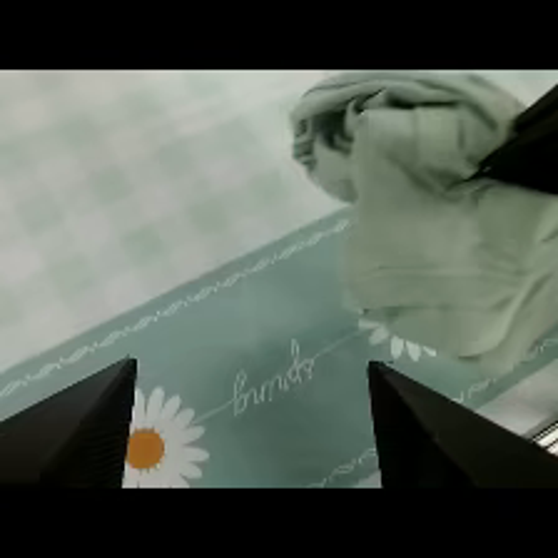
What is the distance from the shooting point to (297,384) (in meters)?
0.601

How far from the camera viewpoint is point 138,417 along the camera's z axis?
56.7 cm

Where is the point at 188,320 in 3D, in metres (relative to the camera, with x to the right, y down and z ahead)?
(-0.072, 0.032, 0.604)

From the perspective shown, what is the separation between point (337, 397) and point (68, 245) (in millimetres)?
313

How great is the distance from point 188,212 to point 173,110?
5.00 inches

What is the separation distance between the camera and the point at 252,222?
64.8 cm

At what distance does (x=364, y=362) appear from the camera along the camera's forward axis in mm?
618

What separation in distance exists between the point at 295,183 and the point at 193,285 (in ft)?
0.547

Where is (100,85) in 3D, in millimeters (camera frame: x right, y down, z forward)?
(-178, -228, 671)

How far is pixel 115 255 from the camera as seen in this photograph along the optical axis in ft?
2.013

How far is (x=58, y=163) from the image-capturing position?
2.083 ft

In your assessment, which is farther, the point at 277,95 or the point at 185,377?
the point at 277,95

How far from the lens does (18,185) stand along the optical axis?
62.1 centimetres

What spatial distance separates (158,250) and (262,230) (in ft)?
0.374

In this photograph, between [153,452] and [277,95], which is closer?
[153,452]

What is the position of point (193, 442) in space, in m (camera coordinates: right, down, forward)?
(-0.063, 0.146, 0.569)

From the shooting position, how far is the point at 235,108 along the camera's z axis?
0.690 metres

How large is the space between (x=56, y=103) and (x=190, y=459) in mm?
408

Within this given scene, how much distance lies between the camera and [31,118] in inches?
25.40

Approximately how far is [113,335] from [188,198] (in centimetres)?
16.8
